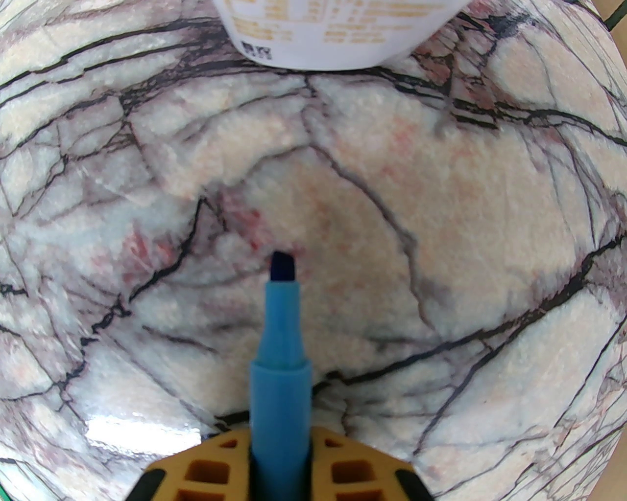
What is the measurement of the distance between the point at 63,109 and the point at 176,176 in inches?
2.21

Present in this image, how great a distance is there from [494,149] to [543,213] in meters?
0.033

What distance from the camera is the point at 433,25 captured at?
0.062 m

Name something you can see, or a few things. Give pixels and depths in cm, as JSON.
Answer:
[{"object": "blue pen", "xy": [280, 391], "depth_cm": 6.6}, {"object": "white container", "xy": [338, 29], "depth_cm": 6.2}]

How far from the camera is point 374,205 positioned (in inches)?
3.61

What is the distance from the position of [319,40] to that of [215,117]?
3.8cm

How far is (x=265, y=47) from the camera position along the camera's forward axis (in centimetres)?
7.6

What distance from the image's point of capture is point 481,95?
0.091 metres

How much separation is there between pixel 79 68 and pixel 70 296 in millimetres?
83

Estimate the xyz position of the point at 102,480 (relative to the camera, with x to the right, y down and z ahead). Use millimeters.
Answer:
(-75, 95, 94)

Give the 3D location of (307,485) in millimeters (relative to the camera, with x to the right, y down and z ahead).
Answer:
(6, 59, 68)

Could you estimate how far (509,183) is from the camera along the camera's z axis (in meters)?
0.092

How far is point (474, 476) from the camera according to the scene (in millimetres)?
97

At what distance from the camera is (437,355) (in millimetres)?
94

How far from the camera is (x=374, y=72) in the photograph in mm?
90
